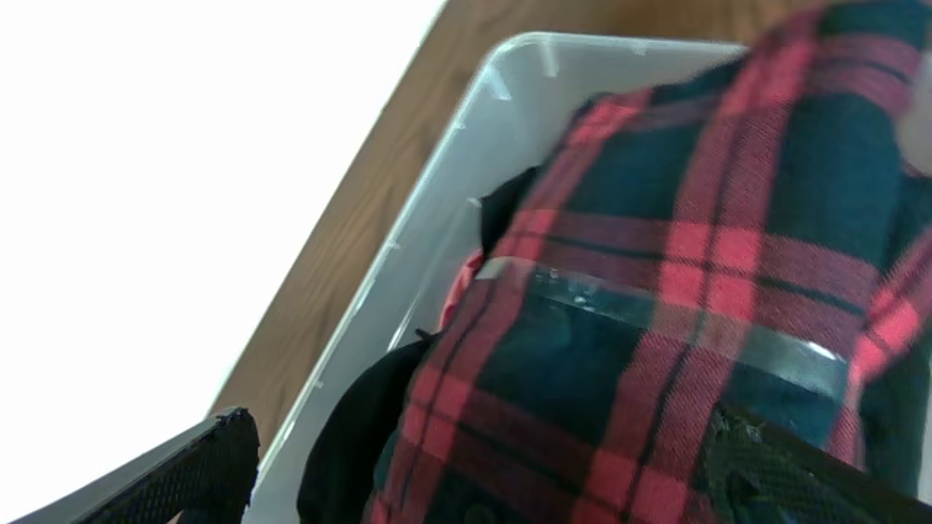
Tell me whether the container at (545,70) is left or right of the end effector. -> right
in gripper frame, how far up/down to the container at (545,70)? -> 2.0in up
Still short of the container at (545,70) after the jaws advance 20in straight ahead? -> no
